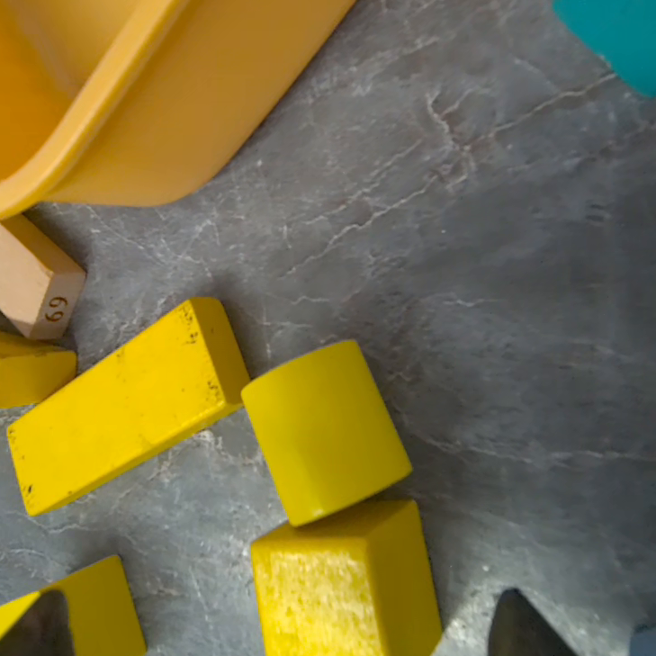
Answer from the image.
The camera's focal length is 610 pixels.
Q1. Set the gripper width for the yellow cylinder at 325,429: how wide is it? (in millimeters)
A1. 28 millimeters.

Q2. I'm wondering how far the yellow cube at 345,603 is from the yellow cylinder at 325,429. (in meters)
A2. 0.032 meters.

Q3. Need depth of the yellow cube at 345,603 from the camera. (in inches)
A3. 4.8 inches.

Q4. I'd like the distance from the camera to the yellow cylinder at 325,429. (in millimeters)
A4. 129 millimeters.

